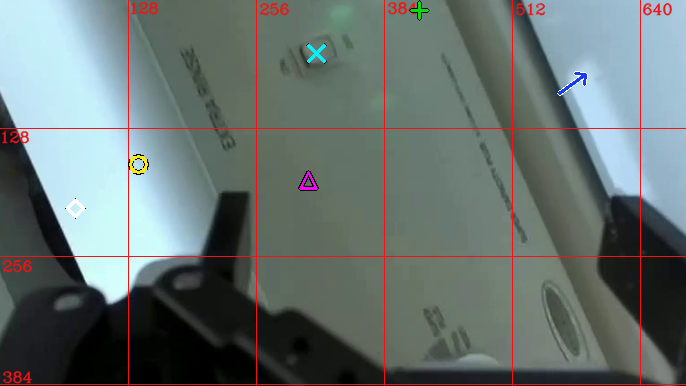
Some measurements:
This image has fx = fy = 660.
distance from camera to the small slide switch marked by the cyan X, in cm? 28.4
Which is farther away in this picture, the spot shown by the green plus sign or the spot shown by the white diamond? spot shown by the green plus sign
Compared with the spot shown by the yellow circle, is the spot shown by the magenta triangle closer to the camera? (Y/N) N
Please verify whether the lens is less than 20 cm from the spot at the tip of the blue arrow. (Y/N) N
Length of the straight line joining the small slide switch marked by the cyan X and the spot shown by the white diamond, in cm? 12.1
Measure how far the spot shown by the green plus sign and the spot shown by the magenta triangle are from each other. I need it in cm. 10.2
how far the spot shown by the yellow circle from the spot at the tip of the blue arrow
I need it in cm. 22.0
